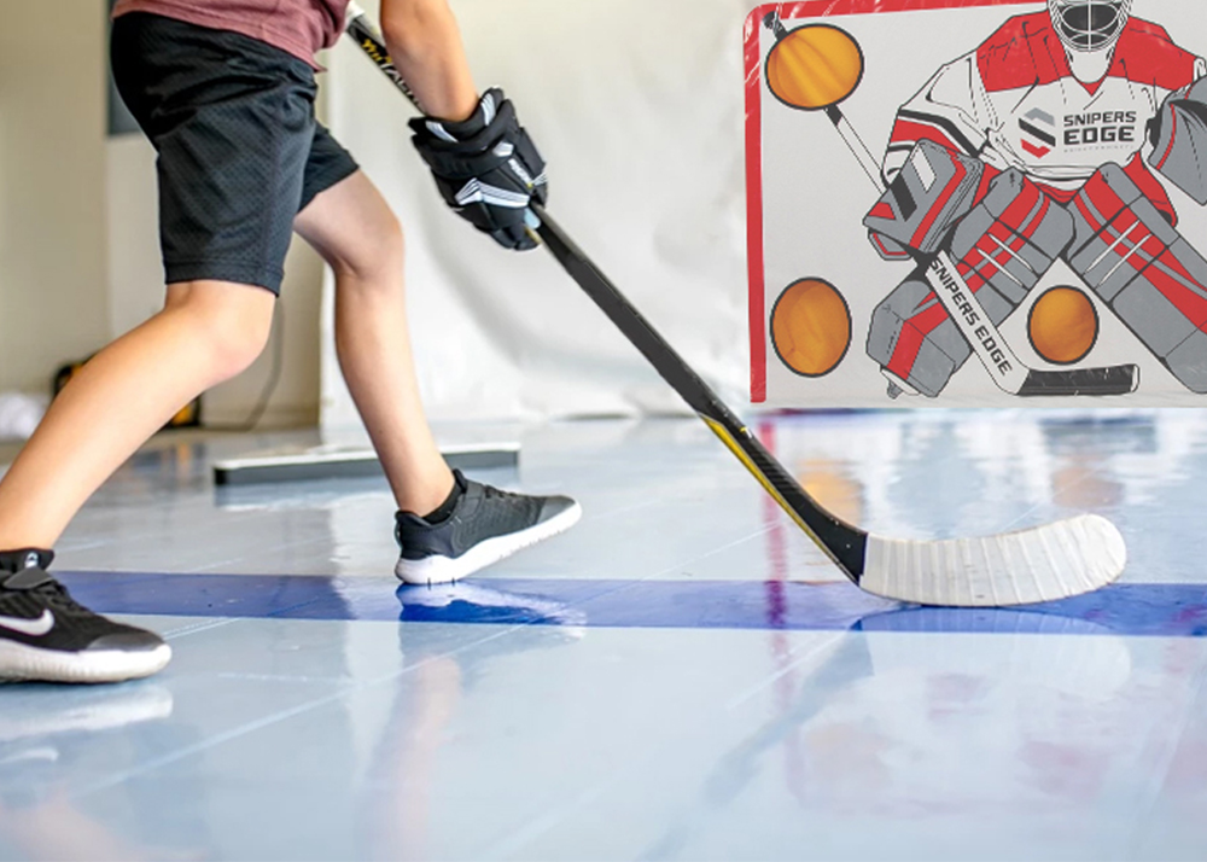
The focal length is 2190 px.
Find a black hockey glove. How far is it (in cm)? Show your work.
Location: (485, 168)
Endpoints: (459, 123), (534, 246)
Size in the image = sqrt((534 - 459)^2 + (246 - 123)^2) = 144 px
Physical size: about 16.8 cm
Distance = focal length * physical size / size in the image = 2190 * 16.8 / 144 = 255.5 cm
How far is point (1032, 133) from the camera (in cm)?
253.4
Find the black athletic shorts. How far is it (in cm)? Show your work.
Location: (226, 145)
Endpoints: (173, 19), (279, 290)
Size in the image = sqrt((279 - 173)^2 + (290 - 19)^2) = 291 px
Physical size: about 30.5 cm
Distance = focal length * physical size / size in the image = 2190 * 30.5 / 291 = 229.5 cm
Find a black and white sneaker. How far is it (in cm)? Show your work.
Location: (478, 533)
Endpoints: (398, 559), (577, 504)
Size in the image = sqrt((577 - 398)^2 + (559 - 504)^2) = 187 px
Physical size: about 22.7 cm
Distance = focal length * physical size / size in the image = 2190 * 22.7 / 187 = 265.8 cm
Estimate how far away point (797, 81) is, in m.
2.628
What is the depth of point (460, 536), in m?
2.632
